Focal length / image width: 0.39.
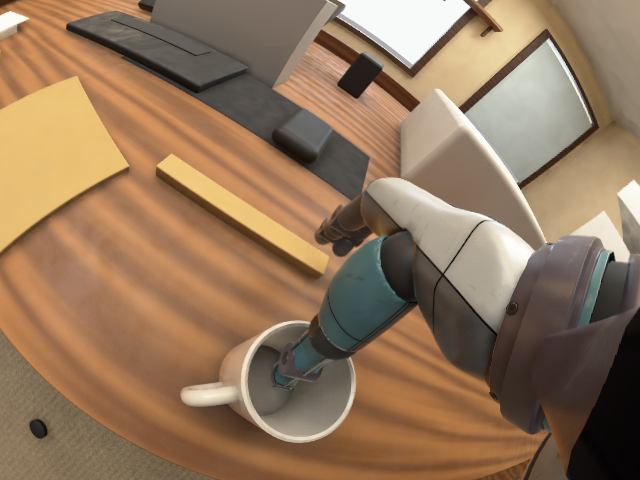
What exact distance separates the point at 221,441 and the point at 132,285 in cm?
16.5

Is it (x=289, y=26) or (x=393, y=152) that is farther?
(x=393, y=152)

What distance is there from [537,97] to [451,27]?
128.3cm

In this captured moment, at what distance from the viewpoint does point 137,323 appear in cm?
17.3

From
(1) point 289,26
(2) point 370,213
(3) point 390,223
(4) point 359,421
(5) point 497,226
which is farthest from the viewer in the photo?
(1) point 289,26

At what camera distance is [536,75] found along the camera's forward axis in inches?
61.89

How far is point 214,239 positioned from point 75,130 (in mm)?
260

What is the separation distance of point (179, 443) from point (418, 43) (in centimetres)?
305.4

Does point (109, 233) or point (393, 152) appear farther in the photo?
point (393, 152)

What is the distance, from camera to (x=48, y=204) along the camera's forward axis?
14.7 cm

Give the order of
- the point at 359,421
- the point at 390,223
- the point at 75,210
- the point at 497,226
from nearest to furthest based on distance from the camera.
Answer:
1. the point at 497,226
2. the point at 390,223
3. the point at 75,210
4. the point at 359,421

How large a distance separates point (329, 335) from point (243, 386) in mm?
62

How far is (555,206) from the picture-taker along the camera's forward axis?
6.742 feet

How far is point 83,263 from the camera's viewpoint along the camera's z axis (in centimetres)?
16.1

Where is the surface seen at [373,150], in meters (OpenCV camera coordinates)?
(0.135, -0.227, 0.593)

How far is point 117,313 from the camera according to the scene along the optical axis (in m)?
0.165

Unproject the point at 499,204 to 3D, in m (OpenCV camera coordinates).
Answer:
(0.453, -0.090, 0.511)

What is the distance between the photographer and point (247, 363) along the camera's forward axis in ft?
0.423

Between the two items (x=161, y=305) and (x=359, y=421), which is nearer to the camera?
(x=161, y=305)

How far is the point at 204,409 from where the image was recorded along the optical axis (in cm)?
16.8

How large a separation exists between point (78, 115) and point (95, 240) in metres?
0.210

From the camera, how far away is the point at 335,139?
0.507 meters

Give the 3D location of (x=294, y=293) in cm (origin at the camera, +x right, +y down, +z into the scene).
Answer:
(-2.9, 6.2, 28.1)
